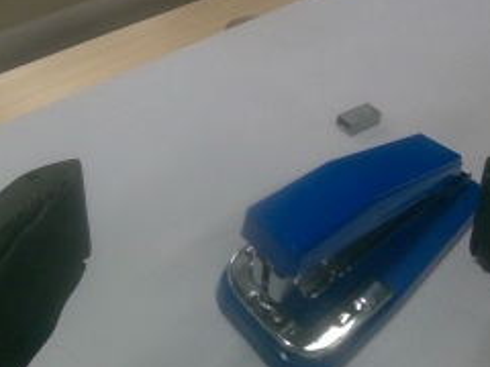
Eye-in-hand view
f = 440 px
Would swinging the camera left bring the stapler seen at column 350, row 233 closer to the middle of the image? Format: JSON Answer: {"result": "no"}
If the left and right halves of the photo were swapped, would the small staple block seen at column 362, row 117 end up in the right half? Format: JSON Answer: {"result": "no"}
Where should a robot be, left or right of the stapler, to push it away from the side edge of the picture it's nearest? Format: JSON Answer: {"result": "right"}
